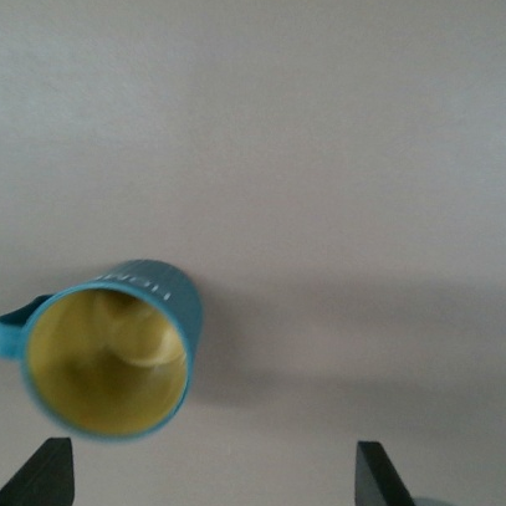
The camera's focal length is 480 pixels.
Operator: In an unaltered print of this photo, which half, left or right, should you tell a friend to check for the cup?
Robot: left
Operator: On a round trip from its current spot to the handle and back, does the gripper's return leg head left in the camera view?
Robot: no
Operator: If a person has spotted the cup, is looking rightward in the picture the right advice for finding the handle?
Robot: no
